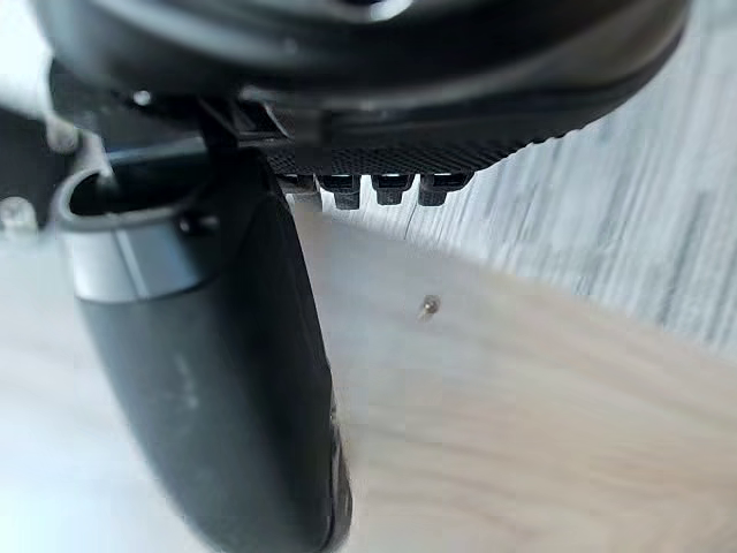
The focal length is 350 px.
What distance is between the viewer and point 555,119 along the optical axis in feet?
0.18

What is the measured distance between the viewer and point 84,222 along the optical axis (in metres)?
0.04

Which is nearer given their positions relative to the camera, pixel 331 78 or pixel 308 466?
pixel 331 78

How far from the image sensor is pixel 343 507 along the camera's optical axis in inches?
3.98

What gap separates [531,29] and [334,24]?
24 millimetres

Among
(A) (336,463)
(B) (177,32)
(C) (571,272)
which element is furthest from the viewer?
(C) (571,272)

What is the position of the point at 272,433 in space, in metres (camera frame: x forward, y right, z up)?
(0.058, -0.017, -0.025)

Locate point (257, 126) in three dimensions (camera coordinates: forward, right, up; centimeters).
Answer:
(5.3, -1.8, 2.3)

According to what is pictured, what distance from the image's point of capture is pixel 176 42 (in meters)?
0.04

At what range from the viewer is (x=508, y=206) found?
19.7cm

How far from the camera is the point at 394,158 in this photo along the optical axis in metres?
0.07

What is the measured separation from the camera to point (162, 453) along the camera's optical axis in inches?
2.14

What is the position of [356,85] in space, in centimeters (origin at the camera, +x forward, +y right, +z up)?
(4.6, -0.2, 2.6)

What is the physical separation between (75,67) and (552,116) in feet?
0.23

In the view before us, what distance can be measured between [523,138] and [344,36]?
1.42 inches

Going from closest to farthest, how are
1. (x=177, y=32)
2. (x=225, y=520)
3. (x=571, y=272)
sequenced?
(x=177, y=32) → (x=225, y=520) → (x=571, y=272)

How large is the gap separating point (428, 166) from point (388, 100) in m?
0.03

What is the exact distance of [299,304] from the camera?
0.06 m

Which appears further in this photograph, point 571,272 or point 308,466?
point 571,272

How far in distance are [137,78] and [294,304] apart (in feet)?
0.12

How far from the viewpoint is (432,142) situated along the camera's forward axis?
6.0cm
